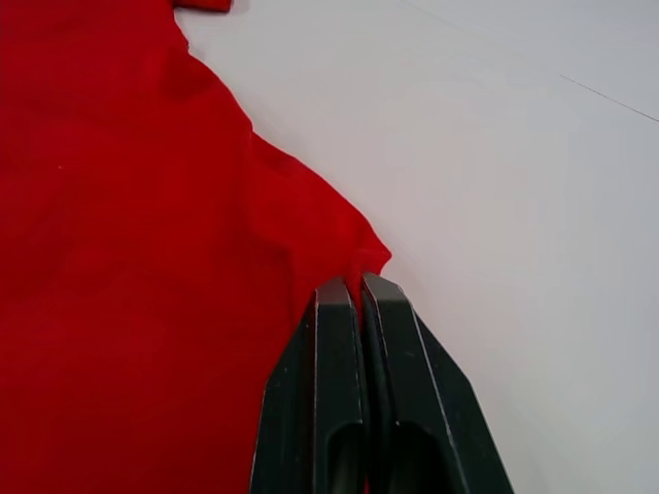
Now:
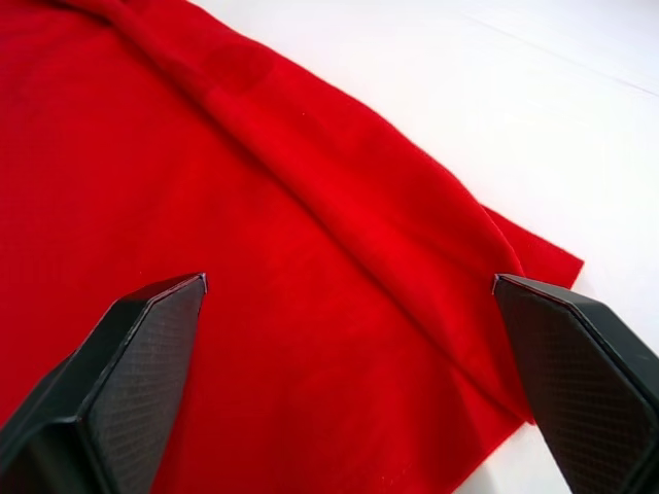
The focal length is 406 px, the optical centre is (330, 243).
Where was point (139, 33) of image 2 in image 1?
out of view
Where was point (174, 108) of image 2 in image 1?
out of view
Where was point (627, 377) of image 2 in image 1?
on the gripper
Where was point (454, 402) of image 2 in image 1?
out of view
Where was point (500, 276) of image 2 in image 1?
on the gripper
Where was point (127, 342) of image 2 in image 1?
on the gripper
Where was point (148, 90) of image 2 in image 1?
out of view
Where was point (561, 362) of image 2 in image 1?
on the gripper
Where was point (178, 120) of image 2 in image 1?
out of view
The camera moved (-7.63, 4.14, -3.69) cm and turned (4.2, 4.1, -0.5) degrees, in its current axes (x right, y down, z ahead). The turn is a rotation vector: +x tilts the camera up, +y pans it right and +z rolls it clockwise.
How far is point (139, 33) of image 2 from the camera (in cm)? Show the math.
In image 1: out of view, so can't triangulate
Estimated depth ≈ 21.4 cm
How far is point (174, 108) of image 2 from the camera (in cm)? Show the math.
In image 1: out of view, so can't triangulate
Estimated depth ≈ 18.1 cm
